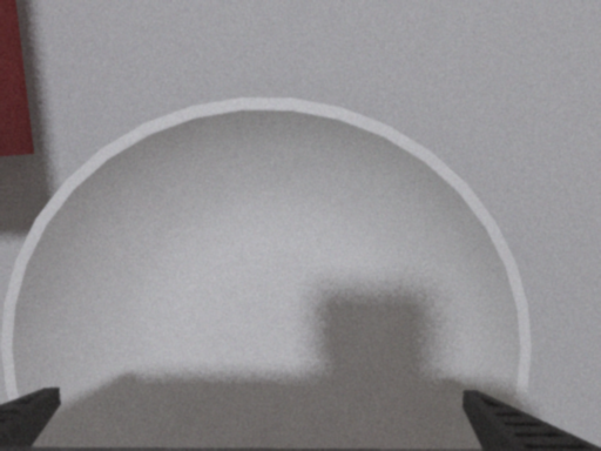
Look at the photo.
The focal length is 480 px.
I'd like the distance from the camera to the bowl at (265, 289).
16.1 centimetres.
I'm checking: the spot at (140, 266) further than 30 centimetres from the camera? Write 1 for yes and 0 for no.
0
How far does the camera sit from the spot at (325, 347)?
Around 16.5 centimetres.
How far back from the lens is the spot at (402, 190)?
About 13.9 centimetres.
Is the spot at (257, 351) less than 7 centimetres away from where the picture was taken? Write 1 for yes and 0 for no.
0
